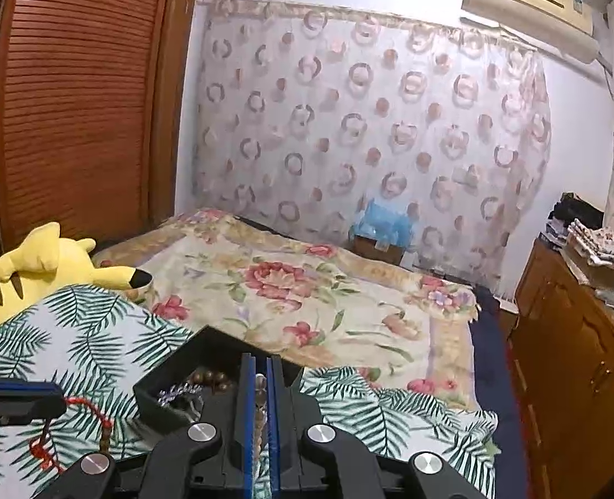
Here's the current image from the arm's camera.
Question: How far away from the viewer does the point at (501,129) sit? Answer in m. Round it. Format: JSON
Answer: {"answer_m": 1.7}

Question: How far is it from the point at (252,21) over to the point at (117,245)? Answer in m. Round it. Format: JSON
Answer: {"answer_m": 1.7}

Question: Let me know the depth of the point at (537,243). Answer in m. Round it. Format: JSON
Answer: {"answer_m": 1.8}

